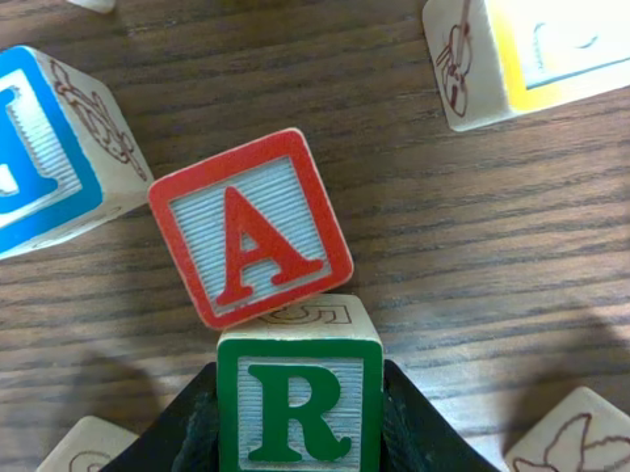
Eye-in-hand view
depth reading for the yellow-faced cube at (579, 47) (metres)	0.073
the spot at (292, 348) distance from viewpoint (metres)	0.075
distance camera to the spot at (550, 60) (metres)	0.074
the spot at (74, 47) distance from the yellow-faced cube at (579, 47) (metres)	0.105
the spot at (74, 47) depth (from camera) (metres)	0.097
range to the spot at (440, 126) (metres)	0.104
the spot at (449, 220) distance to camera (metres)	0.107
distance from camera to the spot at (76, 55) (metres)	0.097
